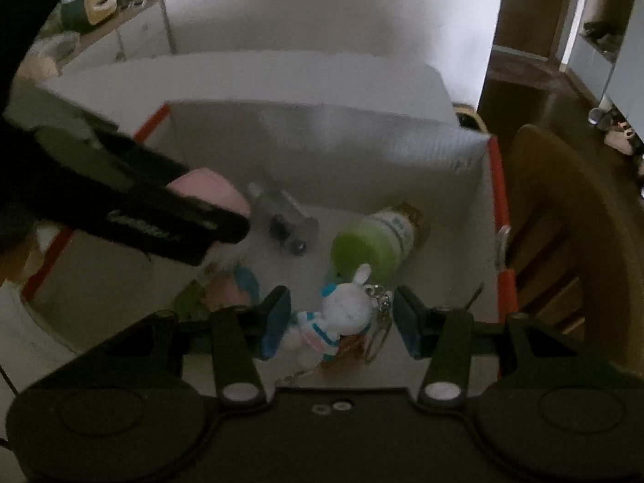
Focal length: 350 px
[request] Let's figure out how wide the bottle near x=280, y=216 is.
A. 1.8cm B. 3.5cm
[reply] B. 3.5cm
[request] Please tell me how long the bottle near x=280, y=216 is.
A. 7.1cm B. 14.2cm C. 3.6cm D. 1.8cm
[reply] A. 7.1cm
